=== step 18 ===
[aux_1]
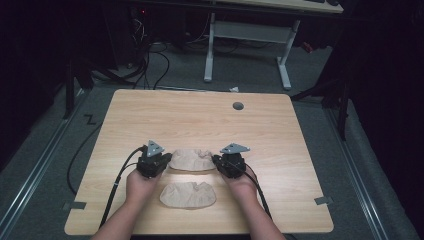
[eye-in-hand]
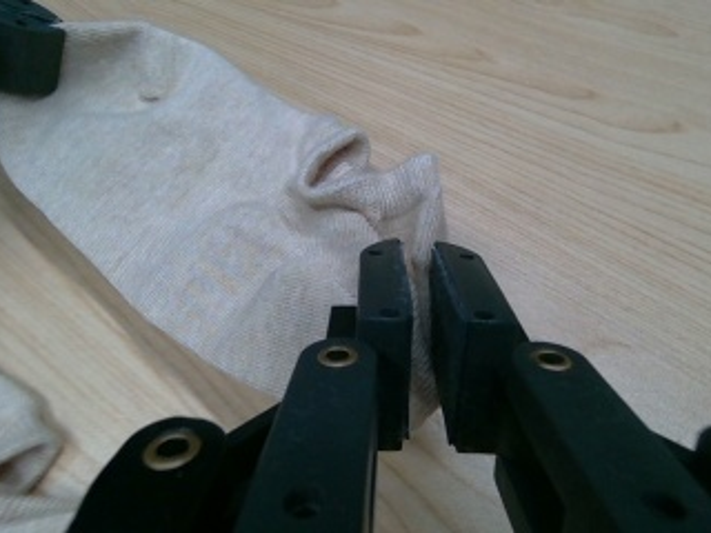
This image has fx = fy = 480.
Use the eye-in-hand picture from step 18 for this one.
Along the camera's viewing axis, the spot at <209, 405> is 13.1 centimeters out.
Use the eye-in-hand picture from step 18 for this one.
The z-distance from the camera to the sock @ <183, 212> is 14.3 centimeters.
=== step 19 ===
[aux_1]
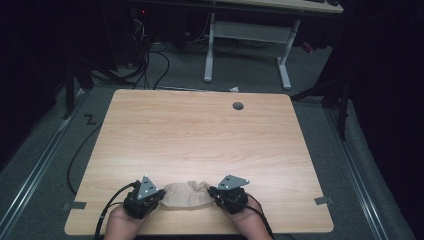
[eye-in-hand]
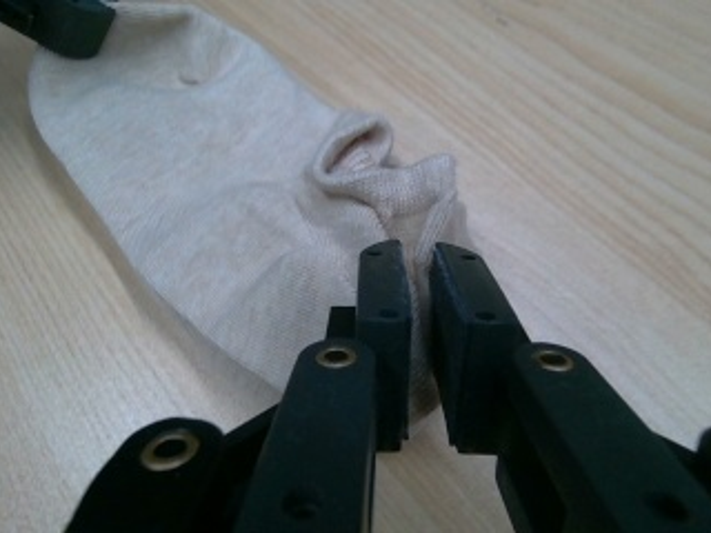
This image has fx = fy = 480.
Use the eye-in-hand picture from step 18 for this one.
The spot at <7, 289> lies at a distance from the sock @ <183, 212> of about 6.9 centimeters.
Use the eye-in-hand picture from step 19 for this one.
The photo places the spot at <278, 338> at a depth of 10.6 centimeters.
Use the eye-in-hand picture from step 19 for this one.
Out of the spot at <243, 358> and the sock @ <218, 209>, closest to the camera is the spot at <243, 358>.
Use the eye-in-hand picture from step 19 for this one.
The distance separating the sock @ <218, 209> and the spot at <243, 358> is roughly 4.9 centimeters.
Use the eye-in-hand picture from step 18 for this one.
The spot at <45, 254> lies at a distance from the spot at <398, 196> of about 12.6 centimeters.
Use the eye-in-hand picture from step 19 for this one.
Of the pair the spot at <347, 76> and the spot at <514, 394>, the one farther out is the spot at <347, 76>.
